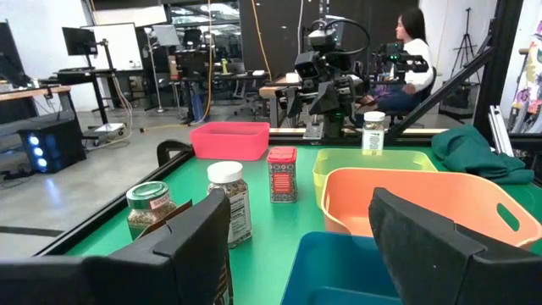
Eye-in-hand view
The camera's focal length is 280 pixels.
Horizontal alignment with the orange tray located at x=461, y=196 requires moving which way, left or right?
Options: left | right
right
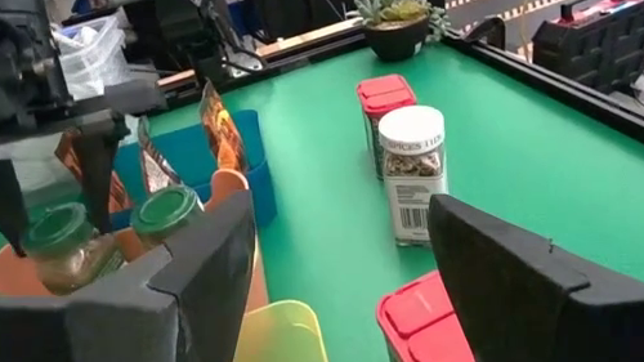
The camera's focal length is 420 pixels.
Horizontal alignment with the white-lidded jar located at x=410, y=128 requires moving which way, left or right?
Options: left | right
right
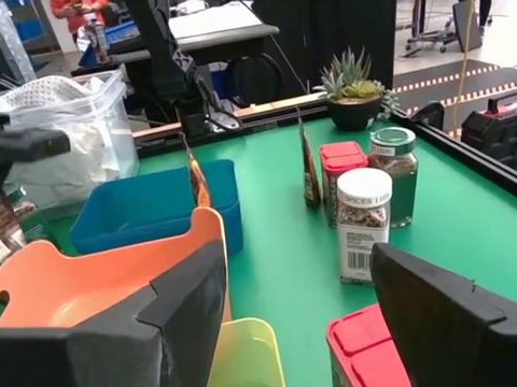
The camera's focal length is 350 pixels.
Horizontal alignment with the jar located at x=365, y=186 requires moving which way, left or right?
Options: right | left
right
